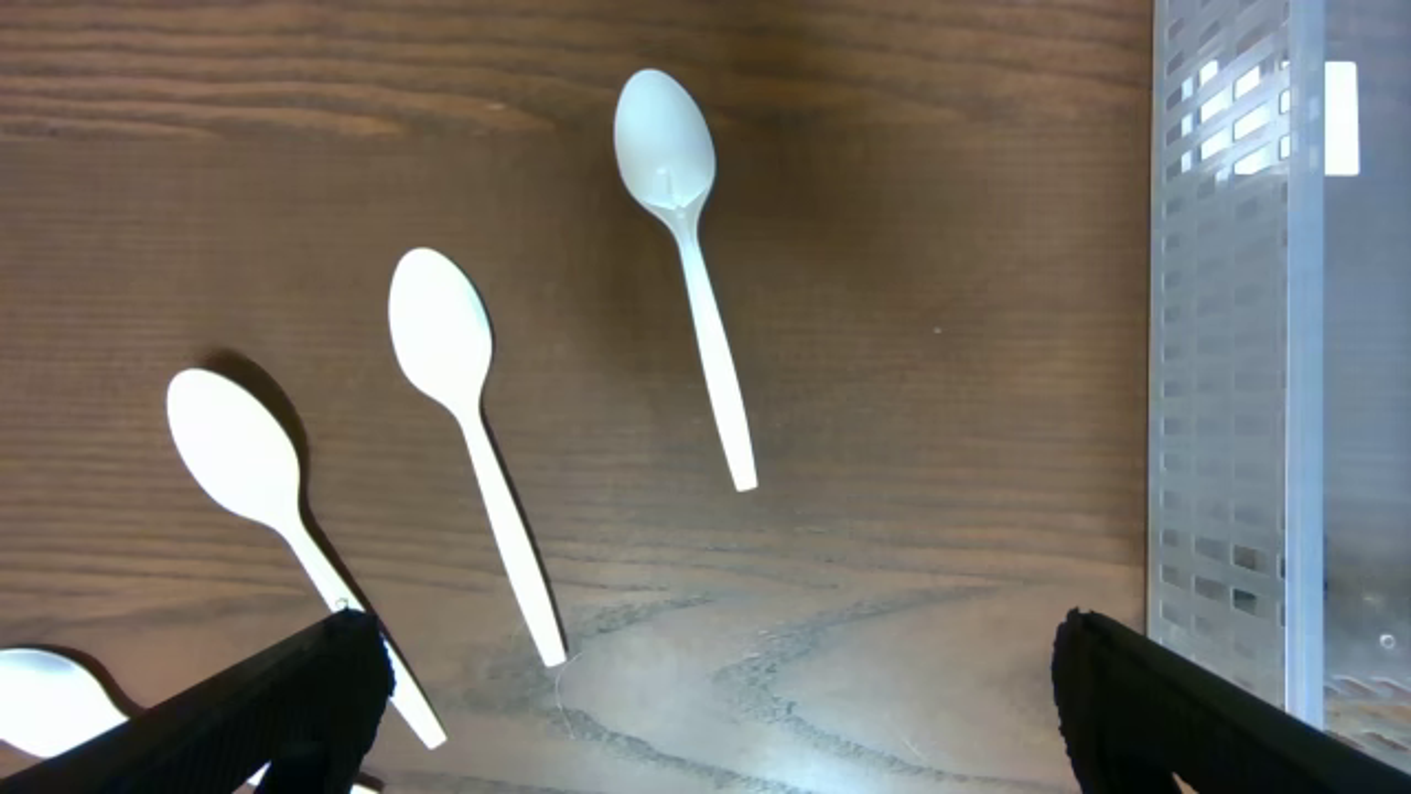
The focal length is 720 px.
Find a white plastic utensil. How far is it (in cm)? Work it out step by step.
Pixel: (658, 129)
Edges: (644, 70), (748, 487)
Size in the image = √((748 - 644)² + (487 - 70)²) = 430 px
Real size ≈ 16.8 cm
Distance from the camera = focal length · real size / size in the image = 720 · 16.8 / 430 = 28.1 cm
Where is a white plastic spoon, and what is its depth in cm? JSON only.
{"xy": [232, 442], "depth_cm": 26.9}
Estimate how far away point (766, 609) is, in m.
0.27
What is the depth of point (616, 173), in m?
0.28
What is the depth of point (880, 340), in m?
0.28
